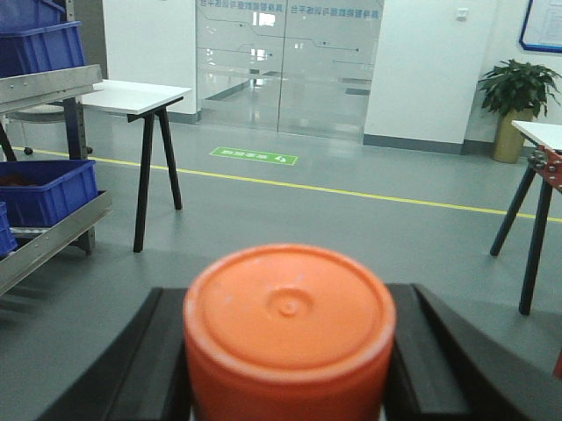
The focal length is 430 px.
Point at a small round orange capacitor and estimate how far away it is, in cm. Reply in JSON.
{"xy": [289, 310], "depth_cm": 8.3}
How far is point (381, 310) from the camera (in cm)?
8.4
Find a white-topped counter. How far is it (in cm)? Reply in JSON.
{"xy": [141, 96], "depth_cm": 218.4}
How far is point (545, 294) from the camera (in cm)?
207.2
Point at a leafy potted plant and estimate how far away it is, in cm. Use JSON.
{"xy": [518, 97], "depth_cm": 396.2}
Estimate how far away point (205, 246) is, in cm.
227.5
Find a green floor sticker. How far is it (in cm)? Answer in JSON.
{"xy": [253, 157], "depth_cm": 380.2}
